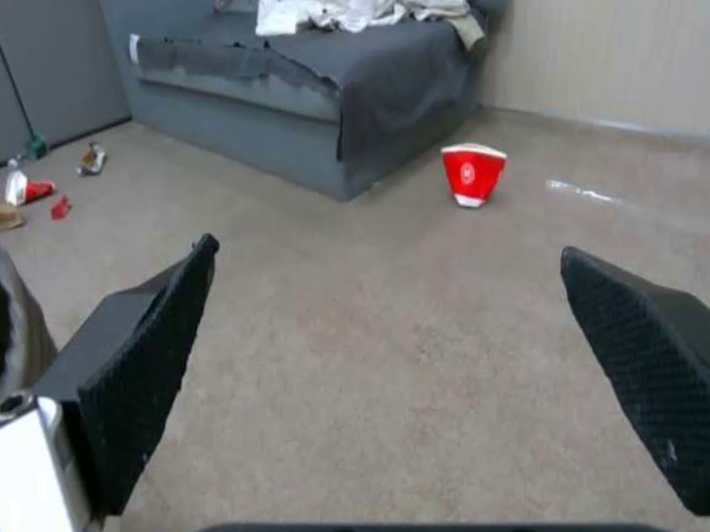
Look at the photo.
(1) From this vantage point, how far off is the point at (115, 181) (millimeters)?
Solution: Roughly 1401 mm.
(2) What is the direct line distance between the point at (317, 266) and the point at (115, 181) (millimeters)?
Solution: Roughly 925 mm.
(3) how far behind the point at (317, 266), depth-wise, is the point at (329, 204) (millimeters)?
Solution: Roughly 203 mm.
